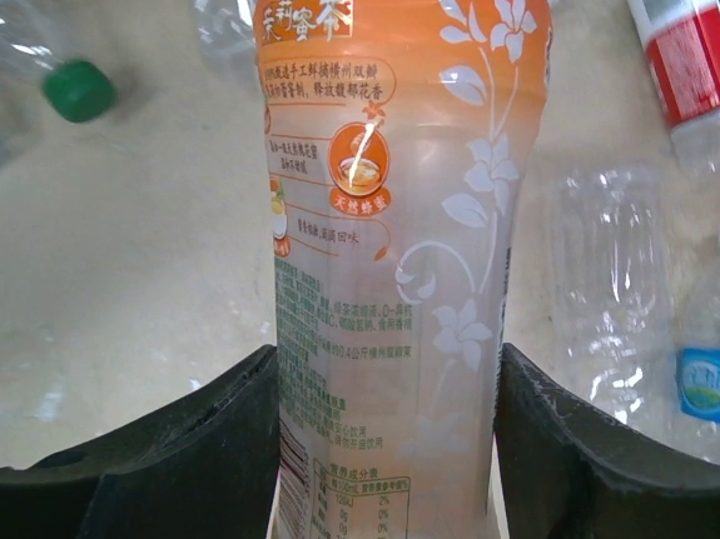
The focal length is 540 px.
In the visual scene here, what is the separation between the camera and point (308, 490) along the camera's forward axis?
11.9cm

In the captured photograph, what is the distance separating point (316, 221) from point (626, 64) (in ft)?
1.008

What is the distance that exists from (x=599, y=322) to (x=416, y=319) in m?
0.264

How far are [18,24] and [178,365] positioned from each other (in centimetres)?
22.6

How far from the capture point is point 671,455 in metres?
0.071

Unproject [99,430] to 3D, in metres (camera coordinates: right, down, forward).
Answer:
(-0.156, 0.098, 0.343)

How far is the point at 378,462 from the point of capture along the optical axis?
11.0 centimetres

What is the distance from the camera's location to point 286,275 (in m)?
0.115

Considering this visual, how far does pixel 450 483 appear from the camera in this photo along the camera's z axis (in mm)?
113

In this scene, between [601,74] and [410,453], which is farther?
[601,74]

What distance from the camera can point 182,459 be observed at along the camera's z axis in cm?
8.0

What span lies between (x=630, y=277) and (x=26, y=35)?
39.7 cm

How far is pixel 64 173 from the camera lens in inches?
13.48

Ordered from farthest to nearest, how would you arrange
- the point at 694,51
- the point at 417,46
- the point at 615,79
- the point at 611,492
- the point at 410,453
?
the point at 615,79
the point at 694,51
the point at 410,453
the point at 417,46
the point at 611,492

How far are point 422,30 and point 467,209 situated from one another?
0.104ft

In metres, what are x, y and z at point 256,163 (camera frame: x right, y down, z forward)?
(-0.062, -0.065, 0.336)

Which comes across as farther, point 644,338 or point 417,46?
point 644,338

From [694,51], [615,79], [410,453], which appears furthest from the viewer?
[615,79]

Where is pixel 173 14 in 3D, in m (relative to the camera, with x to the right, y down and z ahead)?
(-0.112, -0.155, 0.338)

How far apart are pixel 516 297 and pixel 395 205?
251 millimetres

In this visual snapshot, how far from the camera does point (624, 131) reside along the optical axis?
32.4cm

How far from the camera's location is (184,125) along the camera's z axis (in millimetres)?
338

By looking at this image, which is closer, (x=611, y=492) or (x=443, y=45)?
(x=611, y=492)
